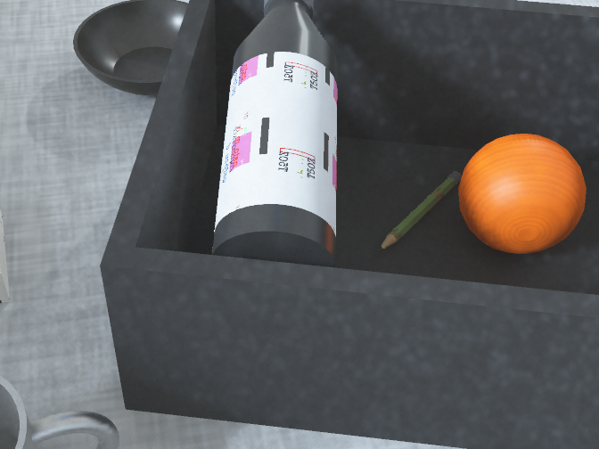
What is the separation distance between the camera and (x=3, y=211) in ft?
1.75

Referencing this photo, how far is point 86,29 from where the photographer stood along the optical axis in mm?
638

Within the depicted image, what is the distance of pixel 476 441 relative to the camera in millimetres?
428

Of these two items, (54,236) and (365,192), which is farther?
(365,192)

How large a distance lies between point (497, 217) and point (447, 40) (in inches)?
5.13

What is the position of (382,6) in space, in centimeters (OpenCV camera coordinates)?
(5.4, -14.2, 52.5)

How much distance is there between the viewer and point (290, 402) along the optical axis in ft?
1.36

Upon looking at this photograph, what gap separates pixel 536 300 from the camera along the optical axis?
35.2 cm

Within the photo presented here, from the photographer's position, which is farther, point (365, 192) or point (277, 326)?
point (365, 192)

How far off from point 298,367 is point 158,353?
0.07 m

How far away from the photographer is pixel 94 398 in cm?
43.9

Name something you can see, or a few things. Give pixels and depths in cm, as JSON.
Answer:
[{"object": "bowl", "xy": [130, 43], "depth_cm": 66.7}, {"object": "bottle", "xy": [281, 143], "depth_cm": 38.9}, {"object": "pencil", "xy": [421, 209], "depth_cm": 54.5}]

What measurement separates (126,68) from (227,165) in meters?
0.29

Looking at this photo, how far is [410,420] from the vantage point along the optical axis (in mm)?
418

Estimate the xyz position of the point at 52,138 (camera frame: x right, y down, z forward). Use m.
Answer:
(-0.184, -0.064, 0.589)

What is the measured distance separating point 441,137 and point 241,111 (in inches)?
9.08

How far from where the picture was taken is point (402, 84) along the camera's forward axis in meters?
0.57

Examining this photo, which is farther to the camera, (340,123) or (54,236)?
(340,123)
